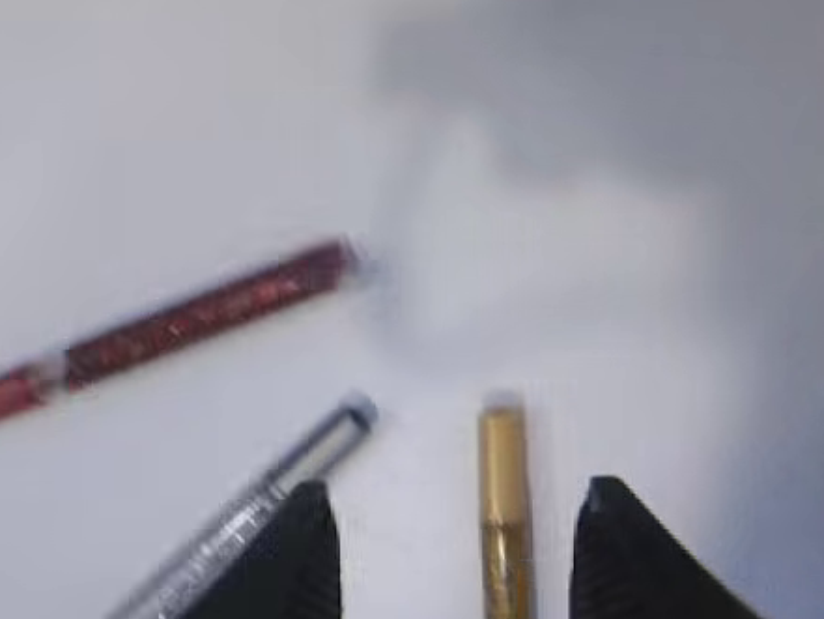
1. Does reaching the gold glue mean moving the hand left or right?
Right
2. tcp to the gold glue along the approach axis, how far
10.4 cm
